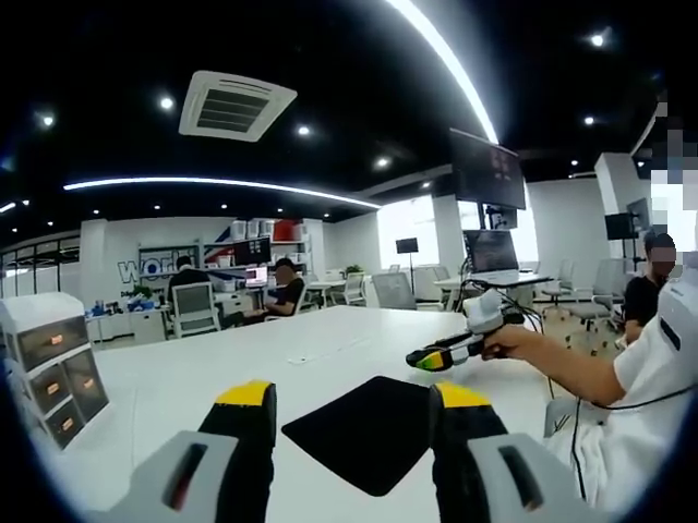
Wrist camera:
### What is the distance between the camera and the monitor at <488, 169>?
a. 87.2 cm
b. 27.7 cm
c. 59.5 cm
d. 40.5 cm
a. 87.2 cm

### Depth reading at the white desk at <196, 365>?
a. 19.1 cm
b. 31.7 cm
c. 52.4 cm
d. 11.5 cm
c. 52.4 cm

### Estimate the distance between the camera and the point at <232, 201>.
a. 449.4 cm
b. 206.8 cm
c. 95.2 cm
a. 449.4 cm

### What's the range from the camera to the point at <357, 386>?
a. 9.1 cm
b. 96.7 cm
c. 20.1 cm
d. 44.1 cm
d. 44.1 cm

